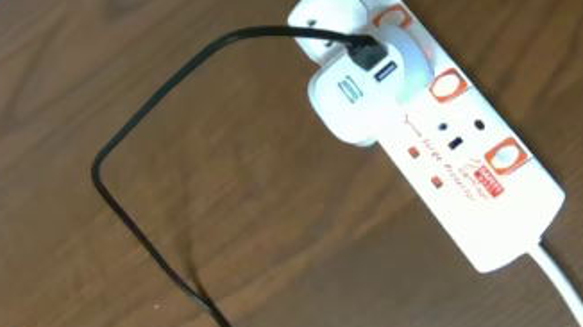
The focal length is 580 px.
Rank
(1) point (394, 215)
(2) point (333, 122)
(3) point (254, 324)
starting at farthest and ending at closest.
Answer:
(3) point (254, 324), (1) point (394, 215), (2) point (333, 122)

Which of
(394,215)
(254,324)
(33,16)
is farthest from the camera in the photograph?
(33,16)

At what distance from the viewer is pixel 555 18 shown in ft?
1.14

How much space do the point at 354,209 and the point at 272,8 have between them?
0.515 ft

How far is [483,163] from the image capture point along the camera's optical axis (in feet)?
1.08

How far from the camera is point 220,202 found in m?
0.42

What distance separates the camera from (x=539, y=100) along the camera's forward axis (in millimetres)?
347

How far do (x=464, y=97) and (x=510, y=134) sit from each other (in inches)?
1.38

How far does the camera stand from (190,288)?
16.38 inches

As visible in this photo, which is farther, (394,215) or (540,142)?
(394,215)

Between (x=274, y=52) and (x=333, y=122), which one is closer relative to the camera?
(x=333, y=122)

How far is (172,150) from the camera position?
43.5cm

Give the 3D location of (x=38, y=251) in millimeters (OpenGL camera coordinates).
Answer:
(-200, -69, -470)

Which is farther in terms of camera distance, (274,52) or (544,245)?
(274,52)

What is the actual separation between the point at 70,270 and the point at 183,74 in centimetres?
17.6

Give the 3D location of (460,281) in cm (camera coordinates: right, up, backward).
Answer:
(10.4, -7.2, -35.2)

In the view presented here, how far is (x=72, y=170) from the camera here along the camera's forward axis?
0.47m

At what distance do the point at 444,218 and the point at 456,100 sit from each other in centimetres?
7.1

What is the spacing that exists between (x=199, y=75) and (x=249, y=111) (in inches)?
1.99

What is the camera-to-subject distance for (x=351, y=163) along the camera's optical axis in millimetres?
384

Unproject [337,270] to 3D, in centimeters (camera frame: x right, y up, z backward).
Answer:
(3.0, -7.0, -38.1)

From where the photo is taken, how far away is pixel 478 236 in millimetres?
326

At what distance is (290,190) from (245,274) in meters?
0.07
